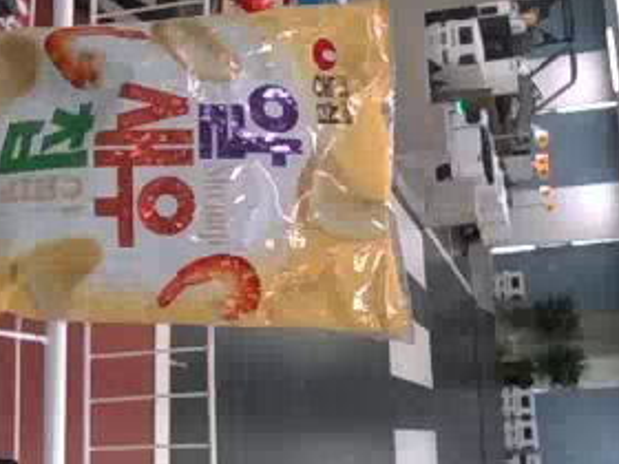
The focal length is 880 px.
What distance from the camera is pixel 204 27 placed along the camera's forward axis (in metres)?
0.452

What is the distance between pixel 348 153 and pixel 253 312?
3.74 inches

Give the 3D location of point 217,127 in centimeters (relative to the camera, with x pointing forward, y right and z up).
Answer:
(43.7, -4.5, 5.2)

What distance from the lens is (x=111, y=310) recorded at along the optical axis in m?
0.441

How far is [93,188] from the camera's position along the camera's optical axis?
43.0cm

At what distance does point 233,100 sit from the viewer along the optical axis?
44.2 centimetres

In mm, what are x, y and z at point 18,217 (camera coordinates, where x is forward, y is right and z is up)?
(432, -140, 7)

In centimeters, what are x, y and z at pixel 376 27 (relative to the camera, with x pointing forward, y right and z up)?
(47.6, 3.7, 11.2)

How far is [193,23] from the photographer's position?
0.453 metres

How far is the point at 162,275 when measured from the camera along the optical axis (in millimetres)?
431

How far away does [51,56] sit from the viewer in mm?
456

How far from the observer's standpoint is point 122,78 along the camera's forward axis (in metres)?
0.440

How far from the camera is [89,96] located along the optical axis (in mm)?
445
